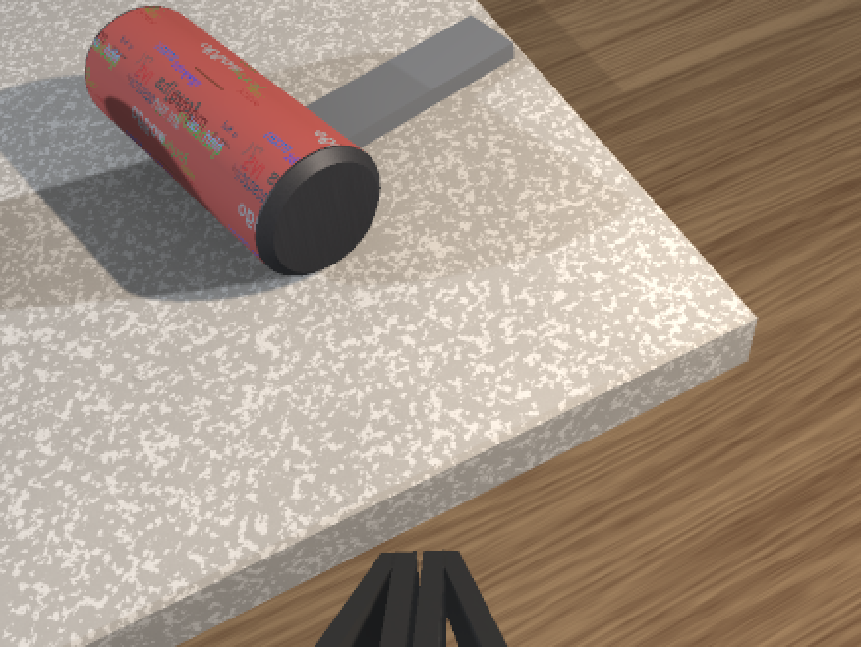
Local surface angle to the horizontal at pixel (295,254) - 90 degrees
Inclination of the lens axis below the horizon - 53 degrees
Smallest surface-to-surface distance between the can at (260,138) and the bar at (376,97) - 1 centimeter
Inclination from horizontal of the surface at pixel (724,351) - 90 degrees
